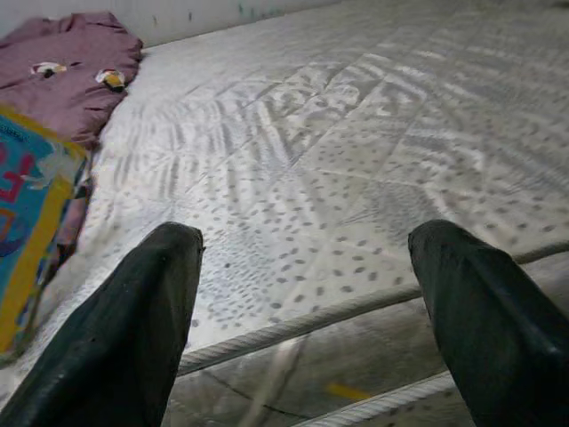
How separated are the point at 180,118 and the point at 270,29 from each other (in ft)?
2.26

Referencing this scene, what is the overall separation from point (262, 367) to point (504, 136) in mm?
350

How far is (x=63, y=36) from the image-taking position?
1.14 metres

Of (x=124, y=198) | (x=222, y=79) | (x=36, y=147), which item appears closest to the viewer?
(x=36, y=147)

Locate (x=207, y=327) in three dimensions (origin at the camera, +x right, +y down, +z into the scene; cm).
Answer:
(-5.8, 8.6, 26.5)

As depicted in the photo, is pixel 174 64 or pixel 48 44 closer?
pixel 174 64

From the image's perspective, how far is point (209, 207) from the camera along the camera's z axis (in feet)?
1.28

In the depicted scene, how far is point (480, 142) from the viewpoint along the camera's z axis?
393 millimetres

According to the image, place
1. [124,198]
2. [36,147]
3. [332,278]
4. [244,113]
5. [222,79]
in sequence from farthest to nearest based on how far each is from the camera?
[222,79]
[244,113]
[124,198]
[36,147]
[332,278]

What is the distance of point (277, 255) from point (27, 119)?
0.26 metres

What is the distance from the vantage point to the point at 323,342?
0.25 metres

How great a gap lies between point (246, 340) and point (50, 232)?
19.7 cm

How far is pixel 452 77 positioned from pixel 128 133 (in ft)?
1.76

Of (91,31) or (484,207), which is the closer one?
(484,207)

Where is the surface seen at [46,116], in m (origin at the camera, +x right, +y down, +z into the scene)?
(-0.463, -0.181, 0.695)

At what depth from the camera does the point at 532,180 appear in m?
0.33

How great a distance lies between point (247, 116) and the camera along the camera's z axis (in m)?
0.58

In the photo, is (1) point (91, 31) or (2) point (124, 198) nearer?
(2) point (124, 198)

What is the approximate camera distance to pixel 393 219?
0.32 metres

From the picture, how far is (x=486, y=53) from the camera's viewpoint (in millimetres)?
617

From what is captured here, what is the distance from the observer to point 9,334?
0.27m

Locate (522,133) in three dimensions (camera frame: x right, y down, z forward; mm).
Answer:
(257, -83, 393)

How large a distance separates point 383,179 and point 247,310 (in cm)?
19.6
